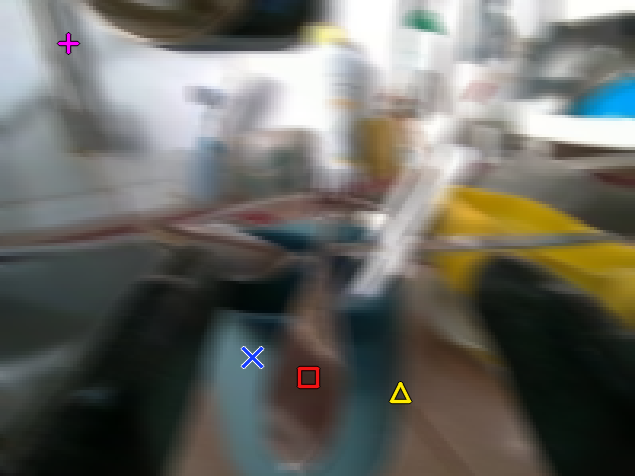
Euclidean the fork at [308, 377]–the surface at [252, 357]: 3.8 centimeters.
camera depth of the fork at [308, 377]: 9.3 centimeters.
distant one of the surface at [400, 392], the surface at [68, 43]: The surface at [68, 43].
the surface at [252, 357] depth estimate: 12.5 centimeters.
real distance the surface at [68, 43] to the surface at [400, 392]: 56.7 centimeters.
